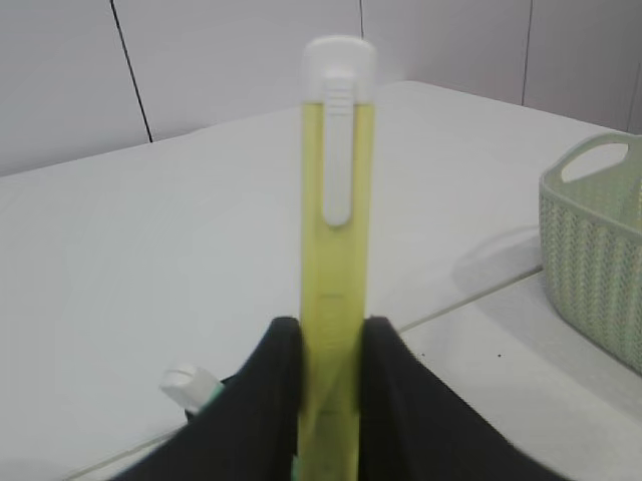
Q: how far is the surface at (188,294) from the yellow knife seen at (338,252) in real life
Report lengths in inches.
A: 12.7 inches
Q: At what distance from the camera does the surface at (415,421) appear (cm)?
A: 7.5 centimetres
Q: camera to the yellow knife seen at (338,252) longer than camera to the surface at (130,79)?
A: Nope
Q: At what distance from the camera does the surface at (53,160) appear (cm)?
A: 74.5 centimetres
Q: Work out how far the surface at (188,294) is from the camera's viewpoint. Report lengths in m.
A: 0.400 metres
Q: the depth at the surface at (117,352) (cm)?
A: 34.7 centimetres
